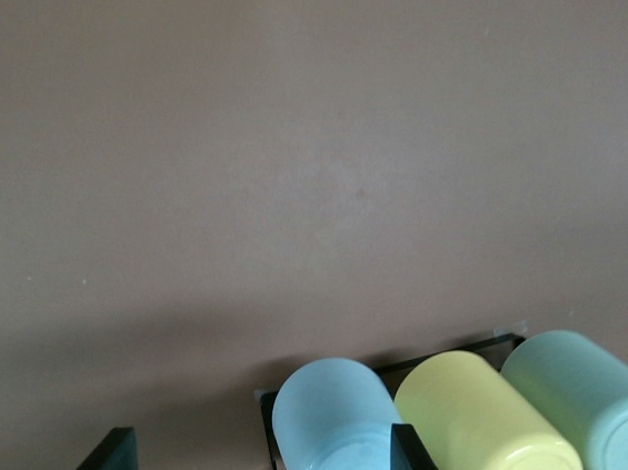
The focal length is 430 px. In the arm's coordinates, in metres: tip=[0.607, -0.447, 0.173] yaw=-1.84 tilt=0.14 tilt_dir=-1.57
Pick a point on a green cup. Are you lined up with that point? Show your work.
Green cup: at (589, 406)
Going straight down, the gripper lands at: (250, 338)
Offset right in the image ≈ 0.178 m
Offset up in the image ≈ -0.017 m
Image right, in the arm's axes = (cos(yaw), sin(yaw)) = (cos(-1.84), sin(-1.84)) = (-0.266, -0.964)
Image up, in the arm's axes = (-sin(yaw), cos(yaw)) = (0.964, -0.266)
Move = offset right × image right + offset up × image up = 0.178 × (-0.266, -0.964) + (-0.017) × (0.964, -0.266) = (-0.064, -0.167) m
Target = tip + move = (0.607, -0.447) + (-0.064, -0.167) = (0.543, -0.614) m
Length of the move = √((-0.064)² + (-0.167)²) = 0.179 m
Lined up (within 0.02 m)? 0.179 ≥ 0.02, so no
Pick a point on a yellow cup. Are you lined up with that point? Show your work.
Yellow cup: at (484, 427)
Going straight down, the gripper lands at: (250, 338)
Offset right in the image ≈ 0.108 m
Offset up in the image ≈ -0.018 m
Image right, in the arm's axes = (cos(yaw), sin(yaw)) = (cos(-1.84), sin(-1.84)) = (-0.266, -0.964)
Image up, in the arm's axes = (-sin(yaw), cos(yaw)) = (0.964, -0.266)
Move = offset right × image right + offset up × image up = 0.108 × (-0.266, -0.964) + (-0.018) × (0.964, -0.266) = (-0.046, -0.099) m
Target = tip + move = (0.607, -0.447) + (-0.046, -0.099) = (0.561, -0.546) m
Length of the move = √((-0.046)² + (-0.099)²) = 0.109 m
Lined up (within 0.02 m)? 0.109 ≥ 0.02, so no
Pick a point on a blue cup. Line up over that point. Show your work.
Blue cup: at (339, 456)
Going straight down, the gripper lands at: (250, 338)
Offset right in the image ≈ 0.035 m
Offset up in the image ≈ -0.024 m
Image right, in the arm's axes = (cos(yaw), sin(yaw)) = (cos(-1.84), sin(-1.84)) = (-0.266, -0.964)
Image up, in the arm's axes = (-sin(yaw), cos(yaw)) = (0.964, -0.266)
Move = offset right × image right + offset up × image up = 0.035 × (-0.266, -0.964) + (-0.024) × (0.964, -0.266) = (-0.032, -0.027) m
Target = tip + move = (0.607, -0.447) + (-0.032, -0.027) = (0.575, -0.474) m
Length of the move = √((-0.032)² + (-0.027)²) = 0.042 m
Lined up already (within 0.02 m)? 0.042 ≥ 0.02, so no
